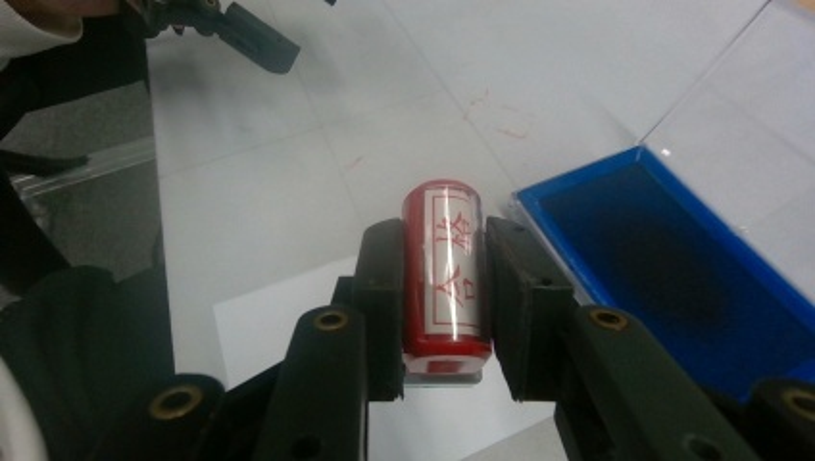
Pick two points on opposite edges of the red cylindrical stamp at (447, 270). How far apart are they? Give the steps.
Actual size: about 4.3 cm
Opposite edges: (447, 181), (447, 373)
Size in the image = 373 - 181 = 192 px
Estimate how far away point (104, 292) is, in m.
0.32
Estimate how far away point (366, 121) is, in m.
0.28
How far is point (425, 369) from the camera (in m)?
0.09
